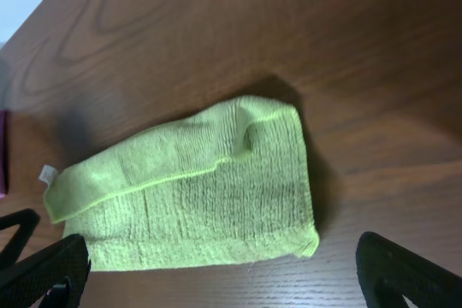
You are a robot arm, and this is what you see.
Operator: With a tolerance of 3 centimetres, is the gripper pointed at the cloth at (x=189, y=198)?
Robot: no
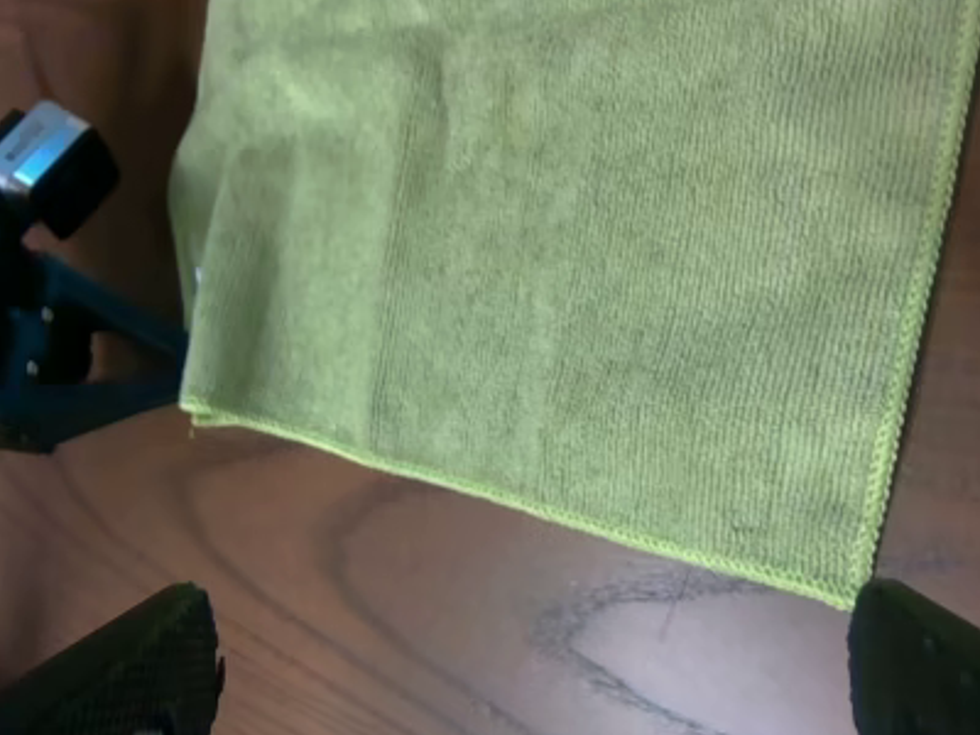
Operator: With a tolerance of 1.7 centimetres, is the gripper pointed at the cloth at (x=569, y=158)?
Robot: no
